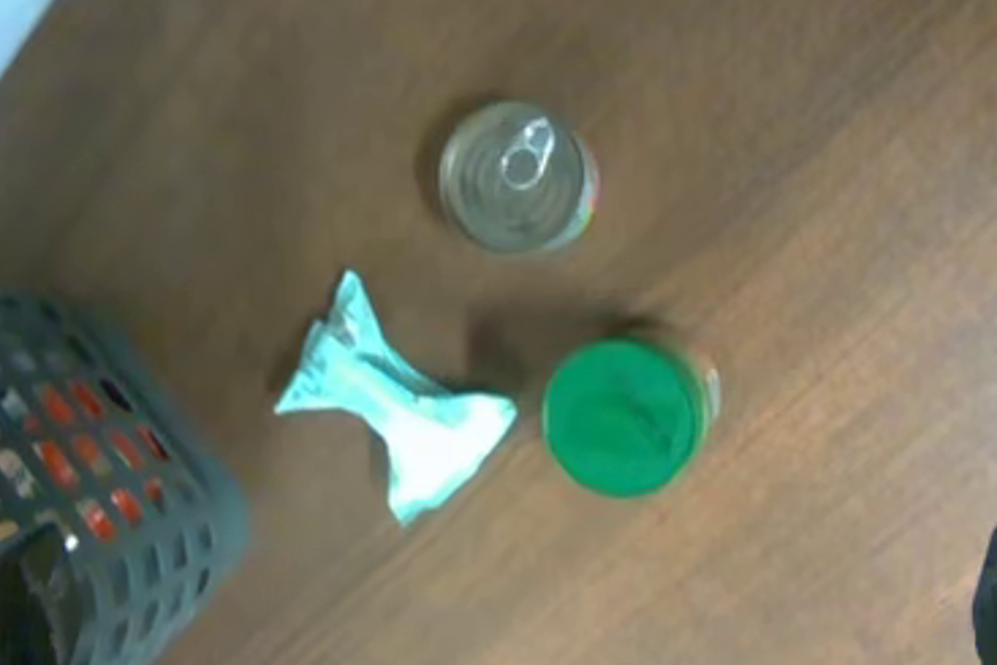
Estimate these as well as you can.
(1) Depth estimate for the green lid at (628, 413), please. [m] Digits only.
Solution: 0.37
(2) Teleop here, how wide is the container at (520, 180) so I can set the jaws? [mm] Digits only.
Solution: 79
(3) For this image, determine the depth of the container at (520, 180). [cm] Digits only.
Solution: 43
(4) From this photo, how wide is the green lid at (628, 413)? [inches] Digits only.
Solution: 3
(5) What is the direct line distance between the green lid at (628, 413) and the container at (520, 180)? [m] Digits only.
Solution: 0.13
